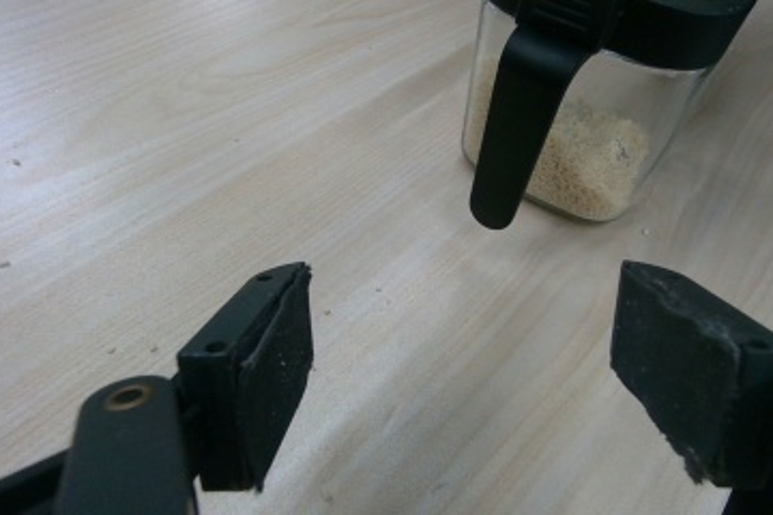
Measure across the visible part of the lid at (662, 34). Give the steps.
Actual size ≈ 3.1 cm
Endpoints: (613, 34), (733, 34)
Size in the image = 733 - 613 = 120 px
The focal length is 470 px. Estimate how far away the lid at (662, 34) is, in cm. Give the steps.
Distance from the camera = focal length × actual size / size in the image = 470 × 3.1 / 120 = 12.1 cm
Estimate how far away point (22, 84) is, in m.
0.206
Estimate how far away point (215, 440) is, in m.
0.068
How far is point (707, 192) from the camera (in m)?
0.195
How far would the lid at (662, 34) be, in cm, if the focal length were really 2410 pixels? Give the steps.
Distance from the camera = focal length × actual size / size in the image = 2410 × 3.1 / 120 = 62.3 cm
